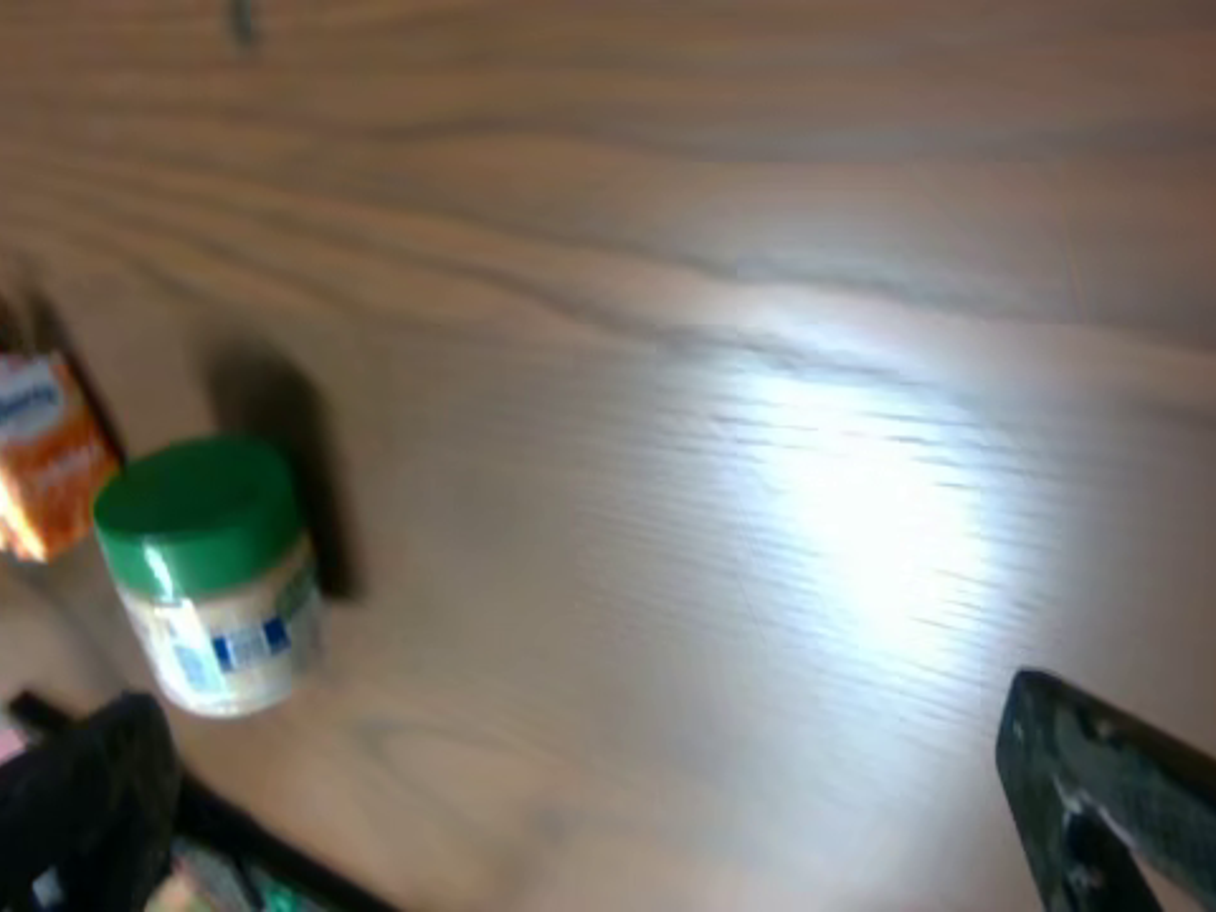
Seen from the camera, the jar located at (201, 530) lies at a depth of 0.265 m.
The span of the jar located at (201, 530) along its longest direction is 0.100 m.
